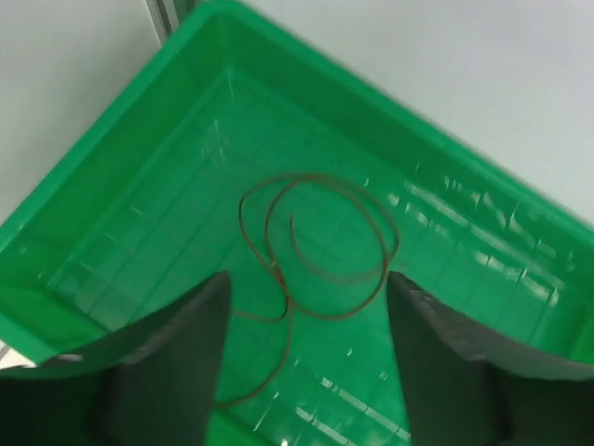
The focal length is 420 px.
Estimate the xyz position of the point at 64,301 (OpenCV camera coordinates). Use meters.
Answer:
(-0.162, 0.054, 0.288)

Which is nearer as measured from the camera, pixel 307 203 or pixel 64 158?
pixel 64 158

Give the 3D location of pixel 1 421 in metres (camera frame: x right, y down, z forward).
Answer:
(-0.032, 0.021, 0.044)

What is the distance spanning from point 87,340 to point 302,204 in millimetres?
172

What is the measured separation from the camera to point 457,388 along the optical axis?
0.072 meters

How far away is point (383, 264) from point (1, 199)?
0.890 feet

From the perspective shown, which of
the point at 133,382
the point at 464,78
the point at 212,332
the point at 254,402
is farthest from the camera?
the point at 254,402

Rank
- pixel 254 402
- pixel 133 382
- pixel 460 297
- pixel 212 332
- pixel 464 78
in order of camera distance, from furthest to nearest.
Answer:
pixel 460 297 > pixel 254 402 > pixel 464 78 > pixel 212 332 > pixel 133 382

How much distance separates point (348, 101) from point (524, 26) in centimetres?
12.6

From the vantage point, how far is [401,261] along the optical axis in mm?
315

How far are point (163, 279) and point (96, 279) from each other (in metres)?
0.046

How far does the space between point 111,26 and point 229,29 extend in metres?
0.078

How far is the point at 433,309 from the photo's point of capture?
0.103 meters

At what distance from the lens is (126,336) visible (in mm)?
89

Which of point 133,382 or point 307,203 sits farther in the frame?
point 307,203

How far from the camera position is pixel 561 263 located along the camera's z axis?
0.299 m

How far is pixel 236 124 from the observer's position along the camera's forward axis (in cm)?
33.6

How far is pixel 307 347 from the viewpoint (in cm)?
29.5

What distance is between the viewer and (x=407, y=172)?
32.4cm

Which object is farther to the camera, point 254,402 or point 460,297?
point 460,297

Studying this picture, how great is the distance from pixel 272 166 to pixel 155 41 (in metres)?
0.133

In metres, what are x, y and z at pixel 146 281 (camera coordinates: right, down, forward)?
(-0.109, 0.043, 0.299)

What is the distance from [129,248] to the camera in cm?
30.5
